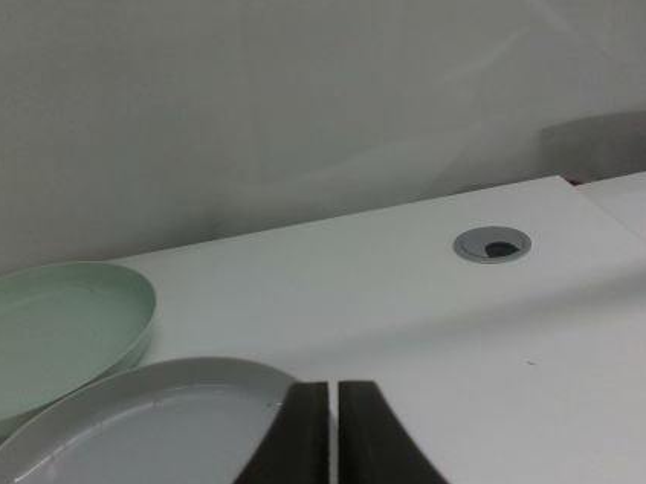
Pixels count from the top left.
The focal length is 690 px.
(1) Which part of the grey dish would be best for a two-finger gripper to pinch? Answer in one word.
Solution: Rim
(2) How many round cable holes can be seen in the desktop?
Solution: Just one
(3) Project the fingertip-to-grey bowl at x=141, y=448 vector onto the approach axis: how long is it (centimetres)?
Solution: 21.0cm
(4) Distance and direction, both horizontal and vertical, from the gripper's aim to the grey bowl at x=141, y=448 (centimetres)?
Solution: 9.8cm left, 15.8cm down
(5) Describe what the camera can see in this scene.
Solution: A white desk stands against a plain pale wall, with a round grey cable hole set into its top. A pale green bowl and a grey bowl sit at the left, partly cut off by the edges of the photo. The dark tips of a gripper show at the bottom.
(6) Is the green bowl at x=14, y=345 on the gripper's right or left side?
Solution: left
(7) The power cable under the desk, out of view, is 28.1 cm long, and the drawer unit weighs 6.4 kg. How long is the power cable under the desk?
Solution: 28.1 cm
